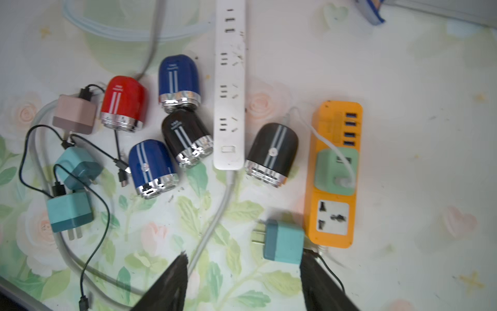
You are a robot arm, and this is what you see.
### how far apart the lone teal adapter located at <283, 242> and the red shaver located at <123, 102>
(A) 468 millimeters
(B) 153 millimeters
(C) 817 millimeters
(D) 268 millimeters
(D) 268 millimeters

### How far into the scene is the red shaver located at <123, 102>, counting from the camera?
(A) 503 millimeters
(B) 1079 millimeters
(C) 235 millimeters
(C) 235 millimeters

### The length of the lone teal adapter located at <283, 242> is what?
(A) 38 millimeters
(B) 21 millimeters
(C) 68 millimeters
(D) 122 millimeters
(C) 68 millimeters

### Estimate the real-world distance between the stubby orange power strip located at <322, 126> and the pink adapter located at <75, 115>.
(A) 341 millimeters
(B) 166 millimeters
(A) 341 millimeters

